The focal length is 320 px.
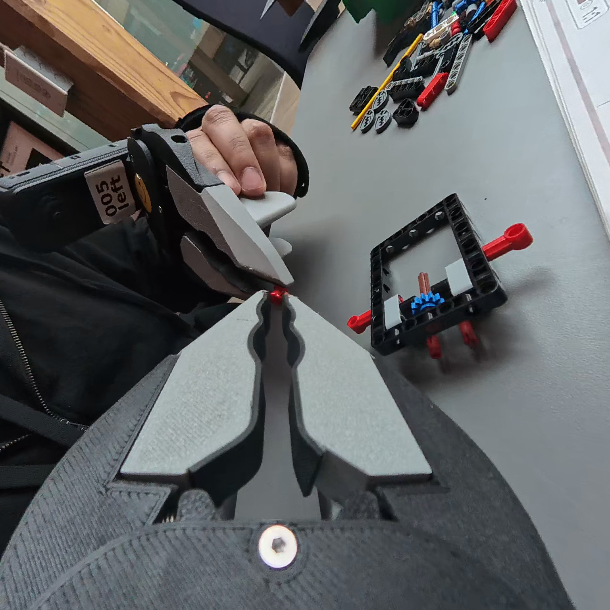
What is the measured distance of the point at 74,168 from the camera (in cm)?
19.1

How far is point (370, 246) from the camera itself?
0.767 feet

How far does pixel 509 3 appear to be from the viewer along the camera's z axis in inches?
9.15

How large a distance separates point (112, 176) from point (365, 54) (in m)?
0.331

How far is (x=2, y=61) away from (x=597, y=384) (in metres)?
1.111

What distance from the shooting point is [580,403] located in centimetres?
11.4

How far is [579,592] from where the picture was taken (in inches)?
3.65

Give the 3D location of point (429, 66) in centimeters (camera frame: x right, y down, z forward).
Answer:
(9.3, -18.1, 27.2)

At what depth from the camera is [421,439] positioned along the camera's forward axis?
0.072m

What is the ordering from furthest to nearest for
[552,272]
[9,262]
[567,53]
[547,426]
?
1. [9,262]
2. [567,53]
3. [552,272]
4. [547,426]

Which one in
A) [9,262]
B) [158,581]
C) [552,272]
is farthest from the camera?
[9,262]

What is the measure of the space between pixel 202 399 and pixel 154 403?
0.012 metres

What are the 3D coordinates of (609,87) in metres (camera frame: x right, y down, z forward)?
(0.131, -0.092, 0.160)

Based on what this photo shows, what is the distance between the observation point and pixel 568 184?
154 mm

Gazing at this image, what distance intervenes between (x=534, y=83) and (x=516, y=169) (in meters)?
0.057

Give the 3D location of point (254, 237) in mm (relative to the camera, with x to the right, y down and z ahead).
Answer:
(-25, -31, 153)

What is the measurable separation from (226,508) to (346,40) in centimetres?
56.8

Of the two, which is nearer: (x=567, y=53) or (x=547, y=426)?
(x=547, y=426)

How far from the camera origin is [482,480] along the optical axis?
0.065 m

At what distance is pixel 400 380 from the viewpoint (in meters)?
0.090

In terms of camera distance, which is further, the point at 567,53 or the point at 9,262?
the point at 9,262

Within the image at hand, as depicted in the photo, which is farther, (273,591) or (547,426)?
(547,426)

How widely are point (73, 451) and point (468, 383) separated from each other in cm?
14.3
